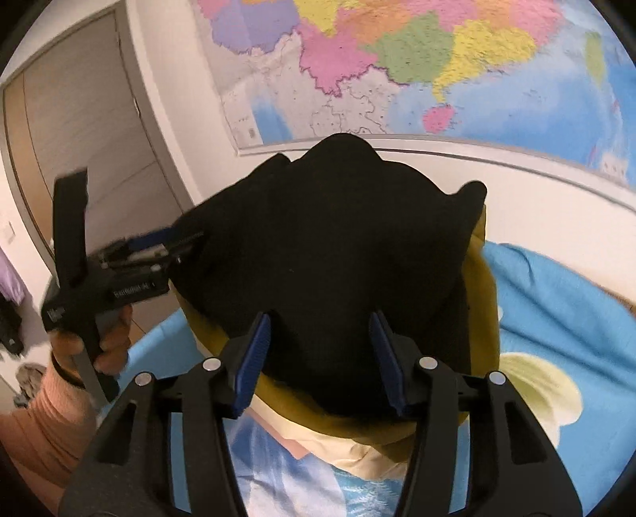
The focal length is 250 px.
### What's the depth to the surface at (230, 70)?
0.369 m

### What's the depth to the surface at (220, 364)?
0.071 m

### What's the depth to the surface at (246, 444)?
0.178 m

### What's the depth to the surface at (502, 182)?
0.180 m

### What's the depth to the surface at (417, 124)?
0.215 m

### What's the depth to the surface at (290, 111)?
0.342 m

